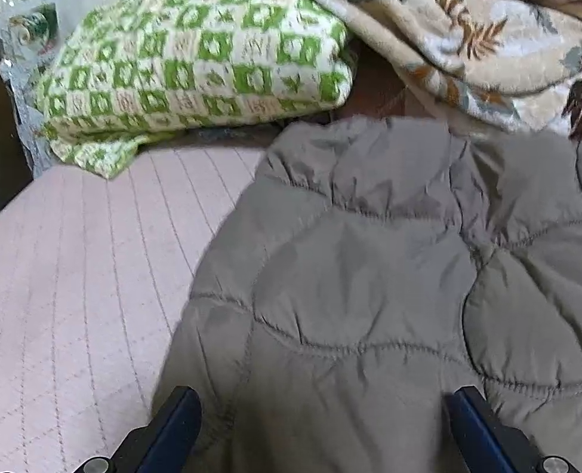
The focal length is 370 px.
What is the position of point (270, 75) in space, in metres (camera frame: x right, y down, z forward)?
(-0.025, -0.175, 0.373)

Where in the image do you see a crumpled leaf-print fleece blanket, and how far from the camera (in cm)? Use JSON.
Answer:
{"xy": [508, 41], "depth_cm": 38.4}

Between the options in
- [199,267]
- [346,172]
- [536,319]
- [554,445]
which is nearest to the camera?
[554,445]

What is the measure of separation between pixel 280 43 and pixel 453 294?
32.2 centimetres

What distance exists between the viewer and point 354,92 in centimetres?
45.5

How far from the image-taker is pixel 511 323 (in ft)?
0.412

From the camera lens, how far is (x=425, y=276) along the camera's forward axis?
0.500ft

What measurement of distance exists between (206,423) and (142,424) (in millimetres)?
106

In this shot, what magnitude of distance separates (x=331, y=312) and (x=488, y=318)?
0.065 m

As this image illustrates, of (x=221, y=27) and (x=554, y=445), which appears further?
(x=221, y=27)

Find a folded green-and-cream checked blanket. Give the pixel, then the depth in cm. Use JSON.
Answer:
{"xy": [197, 52], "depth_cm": 38.1}

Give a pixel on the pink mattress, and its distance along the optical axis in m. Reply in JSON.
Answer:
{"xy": [49, 274], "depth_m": 0.329}

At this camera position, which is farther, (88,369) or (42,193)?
(42,193)

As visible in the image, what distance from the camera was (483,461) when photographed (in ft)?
0.237

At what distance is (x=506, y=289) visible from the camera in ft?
0.457

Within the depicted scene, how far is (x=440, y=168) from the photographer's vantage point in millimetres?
205

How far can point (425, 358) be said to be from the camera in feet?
0.402

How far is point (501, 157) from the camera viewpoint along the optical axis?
0.200m

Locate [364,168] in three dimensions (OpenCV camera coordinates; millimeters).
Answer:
(43, -41, 213)

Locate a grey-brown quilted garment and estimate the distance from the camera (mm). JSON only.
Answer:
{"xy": [479, 298], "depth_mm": 140}

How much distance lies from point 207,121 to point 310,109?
0.141 m
